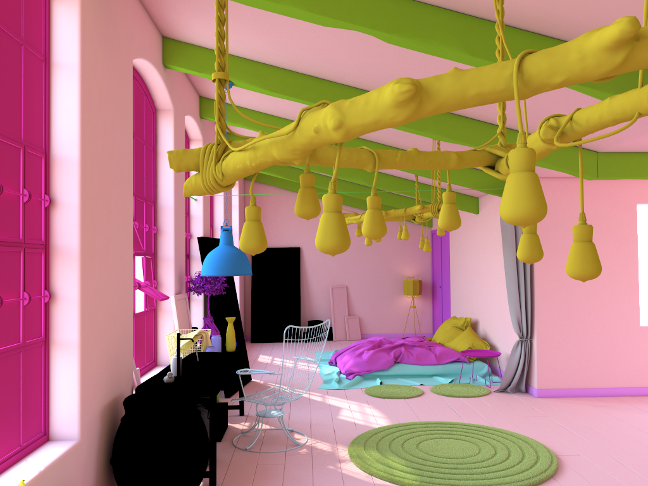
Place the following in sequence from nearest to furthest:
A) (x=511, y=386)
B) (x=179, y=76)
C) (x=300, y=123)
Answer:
1. (x=300, y=123)
2. (x=179, y=76)
3. (x=511, y=386)

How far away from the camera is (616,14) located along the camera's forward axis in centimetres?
331

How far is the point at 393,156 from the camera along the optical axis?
7.50ft

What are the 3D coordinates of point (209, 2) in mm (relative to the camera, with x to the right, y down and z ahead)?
(-942, -2022, 4601)

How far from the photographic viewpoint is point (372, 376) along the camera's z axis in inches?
346

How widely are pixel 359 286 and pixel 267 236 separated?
8.21 ft

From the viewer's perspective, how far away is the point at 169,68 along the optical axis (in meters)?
5.79

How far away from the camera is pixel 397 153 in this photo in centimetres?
230

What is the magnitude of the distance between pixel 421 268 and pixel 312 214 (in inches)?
458

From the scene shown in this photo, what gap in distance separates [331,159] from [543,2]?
2.08m

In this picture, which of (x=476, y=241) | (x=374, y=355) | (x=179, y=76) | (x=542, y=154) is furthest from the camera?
(x=476, y=241)

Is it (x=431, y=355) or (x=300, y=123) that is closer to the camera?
(x=300, y=123)

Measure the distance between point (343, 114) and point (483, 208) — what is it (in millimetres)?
8592

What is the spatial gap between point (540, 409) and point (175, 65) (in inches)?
227

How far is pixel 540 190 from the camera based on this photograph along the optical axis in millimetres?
1226

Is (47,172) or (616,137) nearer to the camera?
(47,172)

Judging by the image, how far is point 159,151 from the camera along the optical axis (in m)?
6.19

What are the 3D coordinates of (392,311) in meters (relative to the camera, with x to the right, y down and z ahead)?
(1.64, 1.49, 13.44)

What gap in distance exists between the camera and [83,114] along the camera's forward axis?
3633 mm

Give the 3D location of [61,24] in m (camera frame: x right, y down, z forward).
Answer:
(-1.69, -1.45, 3.61)

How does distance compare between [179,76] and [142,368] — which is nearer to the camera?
[142,368]

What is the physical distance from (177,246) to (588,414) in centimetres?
515

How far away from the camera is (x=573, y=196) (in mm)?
7524
